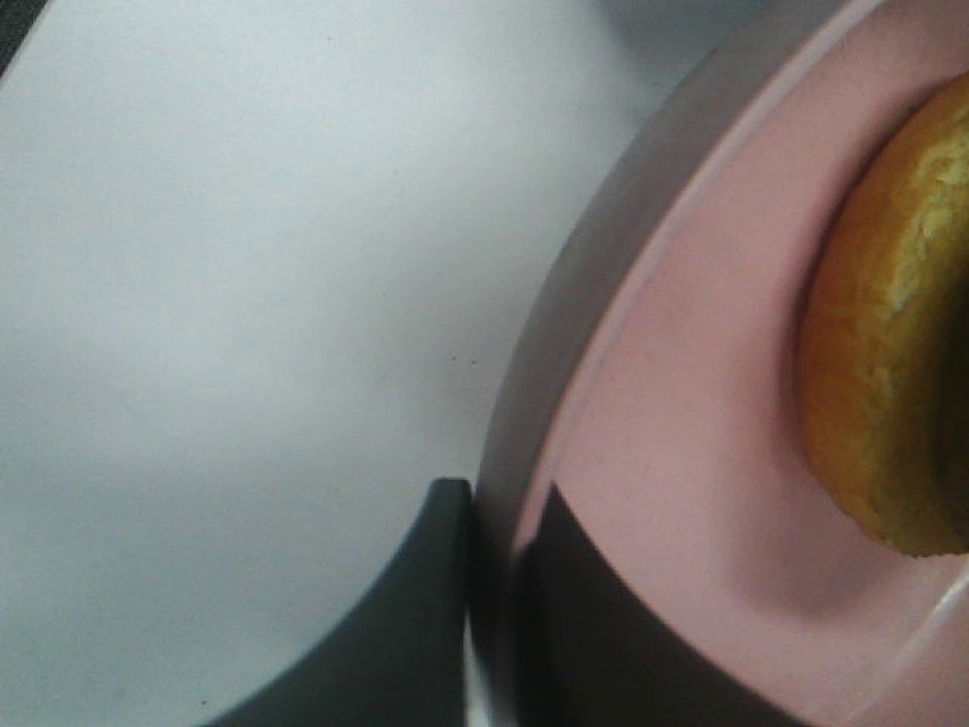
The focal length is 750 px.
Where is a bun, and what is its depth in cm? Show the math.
Pixel: (894, 333)
Opposite edges: (882, 150), (882, 541)
Size in the image = 541 - 150 = 391 px
Physical size ≈ 7.2 cm
Depth = focal length * physical size / size in the image = 750 * 7.2 / 391 = 13.8 cm
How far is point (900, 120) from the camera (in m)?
0.14
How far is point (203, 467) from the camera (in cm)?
20.0
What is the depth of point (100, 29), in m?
0.17
